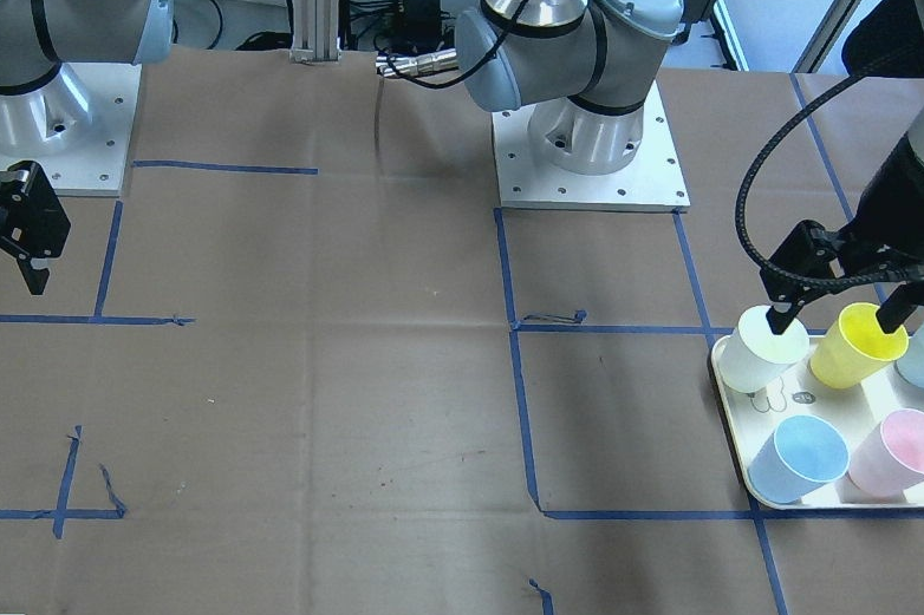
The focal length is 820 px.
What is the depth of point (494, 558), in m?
0.839
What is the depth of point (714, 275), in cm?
103.7
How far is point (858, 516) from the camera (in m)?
0.877
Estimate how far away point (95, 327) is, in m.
0.952
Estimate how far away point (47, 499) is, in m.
0.848
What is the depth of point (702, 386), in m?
0.953
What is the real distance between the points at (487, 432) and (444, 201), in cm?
34.3
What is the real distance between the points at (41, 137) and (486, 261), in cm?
59.1
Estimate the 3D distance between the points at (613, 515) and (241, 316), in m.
0.477
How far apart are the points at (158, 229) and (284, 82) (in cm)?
30.6
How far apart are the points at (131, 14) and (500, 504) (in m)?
0.675
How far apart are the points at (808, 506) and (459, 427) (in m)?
0.379
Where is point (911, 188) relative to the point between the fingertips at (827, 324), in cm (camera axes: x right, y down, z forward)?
-2.6, -7.3, -14.2
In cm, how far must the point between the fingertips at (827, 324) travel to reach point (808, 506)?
30.1
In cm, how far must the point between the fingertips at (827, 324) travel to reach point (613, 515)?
30.3
